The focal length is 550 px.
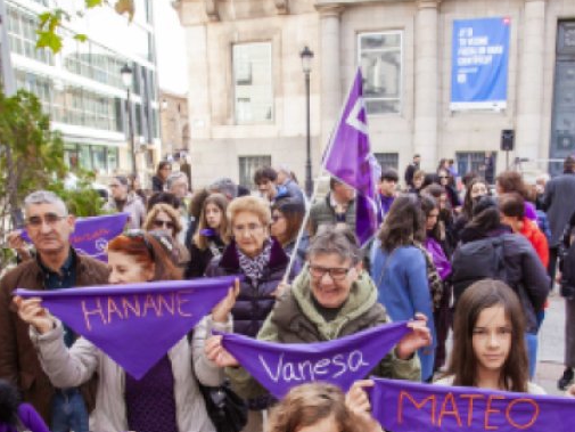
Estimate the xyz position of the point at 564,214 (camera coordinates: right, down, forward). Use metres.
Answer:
(4.52, -0.01, 8.53)

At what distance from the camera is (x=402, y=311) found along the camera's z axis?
421 centimetres

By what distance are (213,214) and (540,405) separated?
4573 mm

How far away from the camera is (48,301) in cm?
279

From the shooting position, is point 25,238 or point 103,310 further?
point 25,238

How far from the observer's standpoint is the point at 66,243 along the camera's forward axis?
3.64 metres

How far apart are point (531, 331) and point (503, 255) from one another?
73cm

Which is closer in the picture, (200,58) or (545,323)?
(545,323)

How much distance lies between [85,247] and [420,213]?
3652 millimetres

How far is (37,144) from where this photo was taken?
451cm

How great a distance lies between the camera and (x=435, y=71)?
20219 millimetres

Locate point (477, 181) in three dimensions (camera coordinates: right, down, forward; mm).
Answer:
(2667, -455, 7444)

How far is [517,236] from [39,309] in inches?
147

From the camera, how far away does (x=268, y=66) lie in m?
23.3

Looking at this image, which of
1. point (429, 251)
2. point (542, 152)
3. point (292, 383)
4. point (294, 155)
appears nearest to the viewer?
point (292, 383)

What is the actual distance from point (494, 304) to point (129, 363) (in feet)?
5.72

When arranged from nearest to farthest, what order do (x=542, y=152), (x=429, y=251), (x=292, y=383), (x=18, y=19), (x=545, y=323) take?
(x=292, y=383) < (x=429, y=251) < (x=545, y=323) < (x=542, y=152) < (x=18, y=19)

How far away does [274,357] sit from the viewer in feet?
8.35

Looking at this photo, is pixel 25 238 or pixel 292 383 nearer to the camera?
pixel 292 383

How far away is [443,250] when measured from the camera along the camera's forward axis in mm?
6518

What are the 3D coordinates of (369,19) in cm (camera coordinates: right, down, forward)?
(323, -731, 2130)

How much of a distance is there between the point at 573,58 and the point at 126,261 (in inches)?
798

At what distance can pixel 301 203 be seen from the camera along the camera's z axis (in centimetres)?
500
